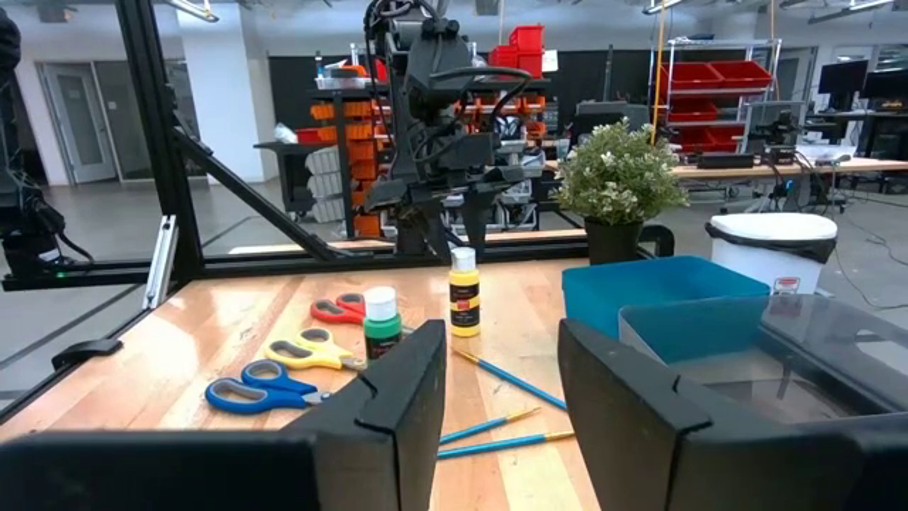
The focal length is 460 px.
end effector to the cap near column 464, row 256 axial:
14.6 inches.
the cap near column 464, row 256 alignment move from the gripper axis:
Left 0.1 inches, then down 4.5 inches.
